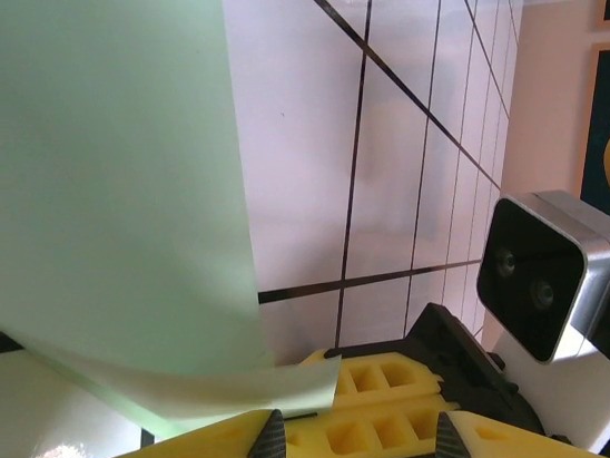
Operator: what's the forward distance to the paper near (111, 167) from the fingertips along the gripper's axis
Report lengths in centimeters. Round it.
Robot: 2 centimeters
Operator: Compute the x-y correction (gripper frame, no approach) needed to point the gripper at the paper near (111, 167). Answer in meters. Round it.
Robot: Left: 0.05 meters, then up: 0.05 meters
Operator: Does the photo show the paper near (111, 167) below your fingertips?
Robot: No
